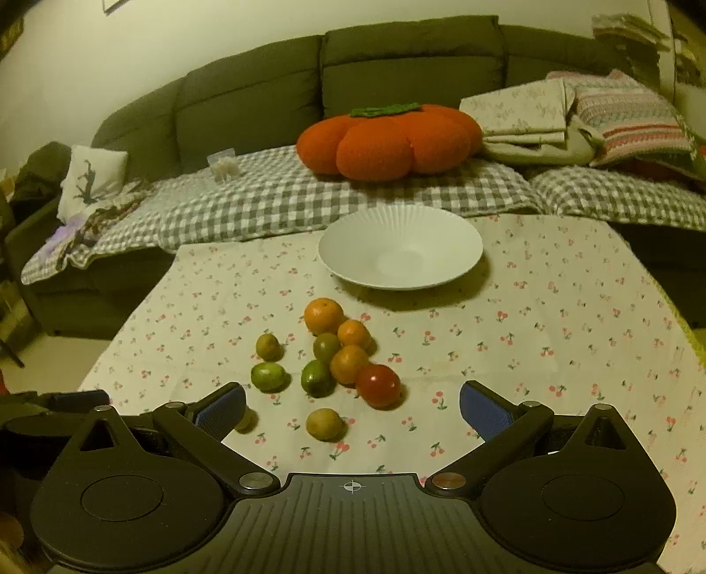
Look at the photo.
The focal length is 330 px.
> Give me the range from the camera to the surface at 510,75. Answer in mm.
726 mm.
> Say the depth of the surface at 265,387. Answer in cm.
29.4 cm.
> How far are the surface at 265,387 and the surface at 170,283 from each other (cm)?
32.7 cm.
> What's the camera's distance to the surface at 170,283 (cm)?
49.7 cm.
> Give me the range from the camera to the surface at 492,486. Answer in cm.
5.3 cm.
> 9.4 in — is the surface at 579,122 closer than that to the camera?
No.
